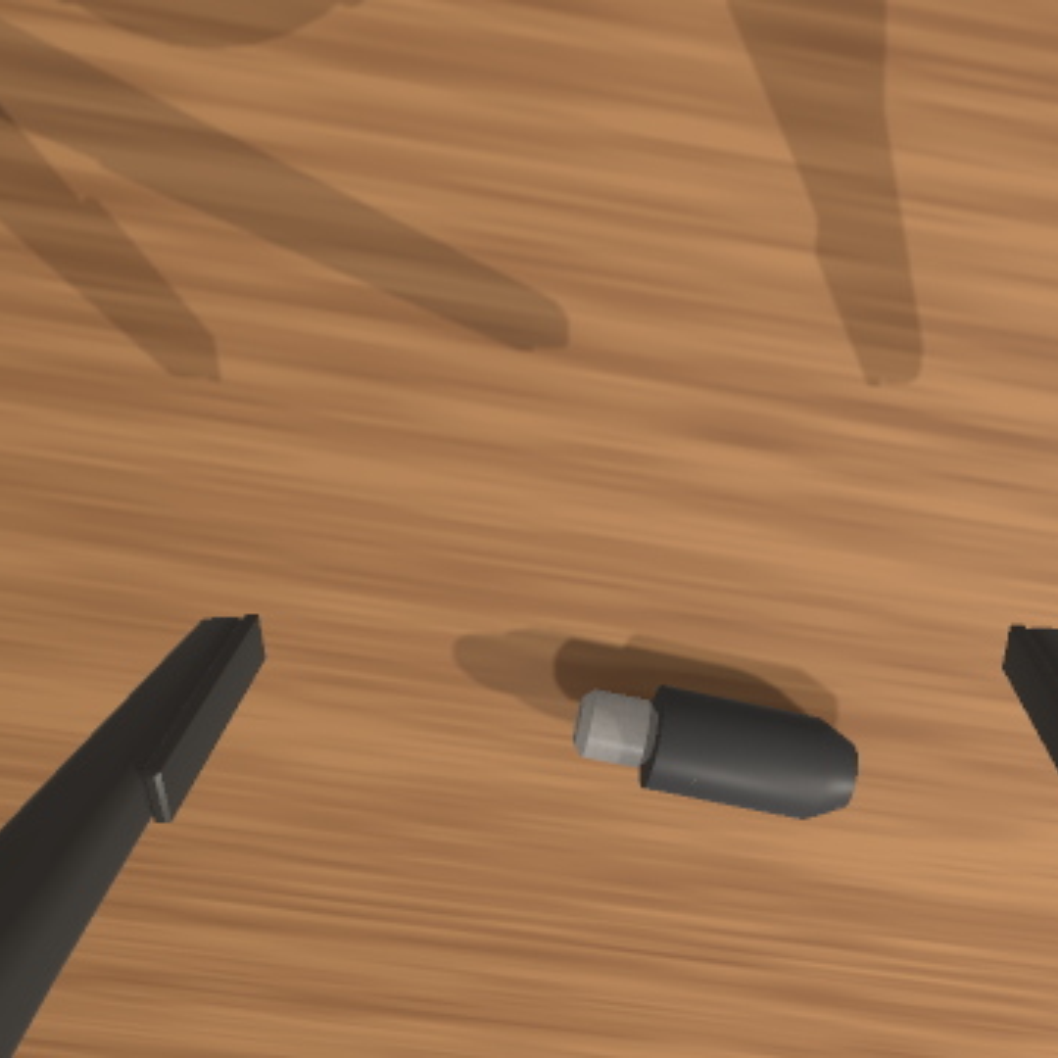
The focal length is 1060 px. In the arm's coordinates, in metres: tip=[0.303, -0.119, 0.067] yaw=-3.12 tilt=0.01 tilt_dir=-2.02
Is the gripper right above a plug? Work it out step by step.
Plug: pixel (721, 750)
Going straight down, the gripper lands at: (634, 509)
Offset right in the picture: about 0.016 m
Offset up in the picture: about -0.039 m
Picture right, in the arm's axes = (cos(yaw), sin(yaw)) = (cos(-3.12), sin(-3.12)) = (-1.000, -0.022)
Picture up, in the arm's axes = (-sin(yaw), cos(yaw)) = (0.022, -1.000)
Move = offset right * picture right + offset up * picture up = 0.016 * (-1.000, -0.022) + (-0.039) * (0.022, -1.000) = (-0.017, 0.039) m
Target = tip + move = (0.303, -0.119) + (-0.017, 0.039) = (0.286, -0.080) m
Distance to move = sqrt((-0.017)^2 + 0.039^2) = 0.043 m
Lined up (within 0.02 m)? 0.043 >= 0.02, so no
